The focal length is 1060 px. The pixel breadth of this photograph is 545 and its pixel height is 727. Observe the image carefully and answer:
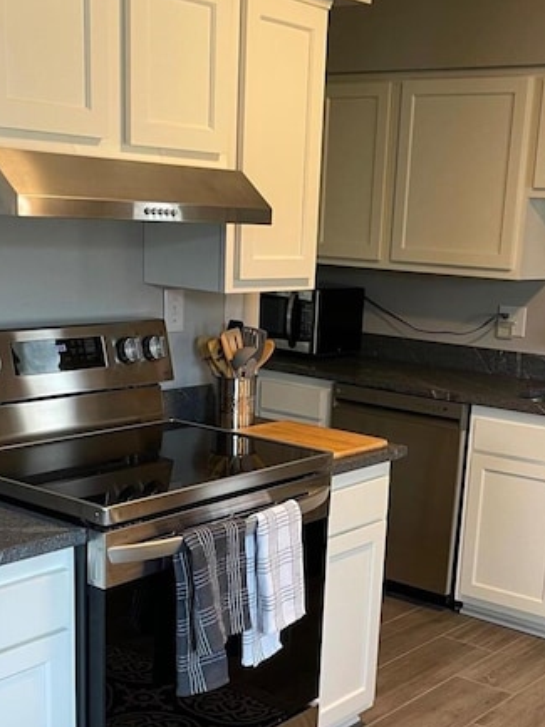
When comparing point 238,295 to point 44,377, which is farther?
point 238,295

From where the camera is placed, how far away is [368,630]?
309 centimetres

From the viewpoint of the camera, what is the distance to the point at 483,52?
4280mm

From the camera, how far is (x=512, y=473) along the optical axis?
156 inches

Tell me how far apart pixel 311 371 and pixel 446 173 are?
973 millimetres

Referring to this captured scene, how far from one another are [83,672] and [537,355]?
9.52ft

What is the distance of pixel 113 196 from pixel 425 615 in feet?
7.83

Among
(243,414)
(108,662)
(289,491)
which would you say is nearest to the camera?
(108,662)

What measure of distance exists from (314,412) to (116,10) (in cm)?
217

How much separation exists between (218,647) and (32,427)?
0.77 meters

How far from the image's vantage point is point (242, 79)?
2918 millimetres

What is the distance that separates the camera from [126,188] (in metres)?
2.53

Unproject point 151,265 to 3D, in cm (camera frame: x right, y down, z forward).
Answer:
(-34, -27, 309)

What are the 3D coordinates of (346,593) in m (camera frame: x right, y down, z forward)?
(0.21, 0.65, 2.96)

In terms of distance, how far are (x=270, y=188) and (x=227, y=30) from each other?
1.41 feet

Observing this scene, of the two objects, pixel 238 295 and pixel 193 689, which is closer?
pixel 193 689

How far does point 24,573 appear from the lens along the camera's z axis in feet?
6.79

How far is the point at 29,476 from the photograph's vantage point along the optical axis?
240cm

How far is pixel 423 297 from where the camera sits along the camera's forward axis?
494cm

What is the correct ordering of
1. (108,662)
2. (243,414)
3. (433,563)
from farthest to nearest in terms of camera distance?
(433,563), (243,414), (108,662)

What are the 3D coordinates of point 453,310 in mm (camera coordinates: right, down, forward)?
(820, -235, 4838)

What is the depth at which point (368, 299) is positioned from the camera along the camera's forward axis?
5.15 metres

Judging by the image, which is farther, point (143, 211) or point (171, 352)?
point (171, 352)
